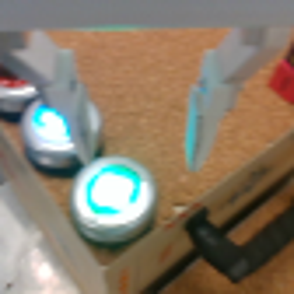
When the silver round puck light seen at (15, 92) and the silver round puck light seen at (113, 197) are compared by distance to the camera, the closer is the silver round puck light seen at (113, 197).
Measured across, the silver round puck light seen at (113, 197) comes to 0.06 meters.
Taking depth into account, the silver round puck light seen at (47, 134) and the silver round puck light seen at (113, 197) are 0.08 meters apart.
